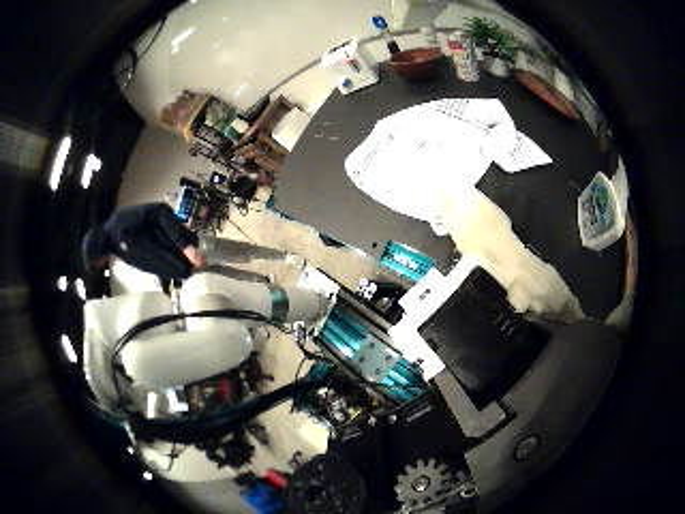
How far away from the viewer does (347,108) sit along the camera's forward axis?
0.465m

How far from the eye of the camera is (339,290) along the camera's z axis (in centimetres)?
41.7

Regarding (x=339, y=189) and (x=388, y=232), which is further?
(x=339, y=189)

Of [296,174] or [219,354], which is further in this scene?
[296,174]

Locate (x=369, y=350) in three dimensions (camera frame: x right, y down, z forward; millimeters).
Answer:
(67, 224, 341)

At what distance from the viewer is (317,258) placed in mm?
1471

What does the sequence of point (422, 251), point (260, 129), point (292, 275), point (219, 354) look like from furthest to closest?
point (292, 275) > point (260, 129) > point (422, 251) > point (219, 354)

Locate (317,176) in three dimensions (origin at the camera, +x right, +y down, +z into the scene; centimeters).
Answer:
(-6.7, -23.1, 45.5)

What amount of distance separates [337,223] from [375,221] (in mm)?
96

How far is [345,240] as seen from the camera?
1.154 feet

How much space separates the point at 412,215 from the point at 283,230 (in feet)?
5.900

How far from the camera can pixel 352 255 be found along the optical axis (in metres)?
1.289

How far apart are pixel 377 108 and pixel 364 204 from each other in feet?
1.154

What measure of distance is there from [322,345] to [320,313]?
0.099 m

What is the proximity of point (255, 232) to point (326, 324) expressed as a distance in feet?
7.428

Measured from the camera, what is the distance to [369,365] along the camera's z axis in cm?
33.4

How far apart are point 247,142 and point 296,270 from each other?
1.299 metres

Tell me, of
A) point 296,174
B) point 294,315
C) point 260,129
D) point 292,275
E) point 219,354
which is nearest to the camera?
point 219,354

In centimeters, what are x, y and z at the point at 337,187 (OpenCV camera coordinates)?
(-0.8, -17.2, 40.0)

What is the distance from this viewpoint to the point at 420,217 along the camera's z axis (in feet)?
0.823

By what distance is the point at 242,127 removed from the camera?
39.99 inches

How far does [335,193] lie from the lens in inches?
15.78

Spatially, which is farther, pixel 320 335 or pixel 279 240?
pixel 279 240
